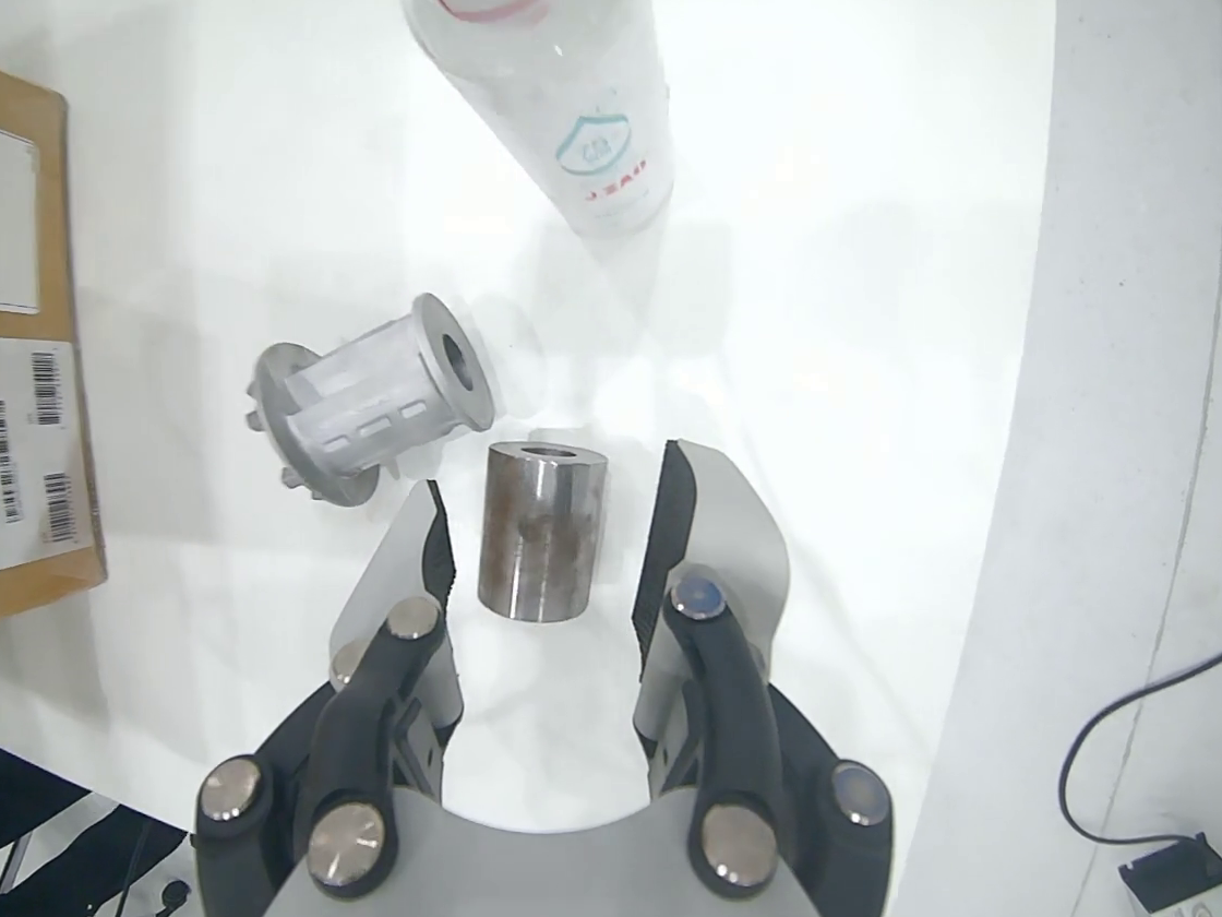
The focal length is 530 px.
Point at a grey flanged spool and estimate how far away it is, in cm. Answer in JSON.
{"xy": [366, 408], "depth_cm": 15.7}
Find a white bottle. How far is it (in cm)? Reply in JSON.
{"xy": [551, 59], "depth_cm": 7.9}
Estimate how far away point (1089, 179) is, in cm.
62.5
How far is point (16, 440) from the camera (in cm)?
21.9
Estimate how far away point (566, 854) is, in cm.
5.5
